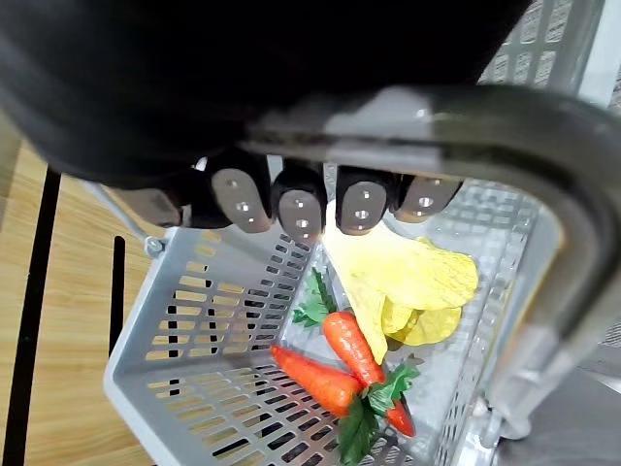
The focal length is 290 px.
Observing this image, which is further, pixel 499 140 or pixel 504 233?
pixel 504 233

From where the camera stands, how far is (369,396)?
296mm

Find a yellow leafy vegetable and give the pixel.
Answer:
(408,278)

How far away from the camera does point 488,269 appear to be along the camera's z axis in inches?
11.37

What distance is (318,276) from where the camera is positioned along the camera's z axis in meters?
0.377

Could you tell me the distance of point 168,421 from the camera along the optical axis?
0.226m

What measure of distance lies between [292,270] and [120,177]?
0.330 meters

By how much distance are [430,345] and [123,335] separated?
0.295 m

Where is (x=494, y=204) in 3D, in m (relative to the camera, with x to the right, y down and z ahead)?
(0.194, -0.041, 0.296)

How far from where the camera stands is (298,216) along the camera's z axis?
0.094 metres

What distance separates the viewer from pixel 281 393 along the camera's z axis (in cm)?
29.8

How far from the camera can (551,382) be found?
0.074 m

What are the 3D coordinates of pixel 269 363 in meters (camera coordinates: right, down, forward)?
(-0.040, 0.142, 0.351)

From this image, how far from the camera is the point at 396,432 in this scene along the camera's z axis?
0.302m

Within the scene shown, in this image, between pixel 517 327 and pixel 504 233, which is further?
pixel 504 233

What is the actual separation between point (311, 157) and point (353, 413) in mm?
291

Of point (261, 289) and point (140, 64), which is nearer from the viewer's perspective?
point (140, 64)

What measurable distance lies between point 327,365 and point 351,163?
0.326m
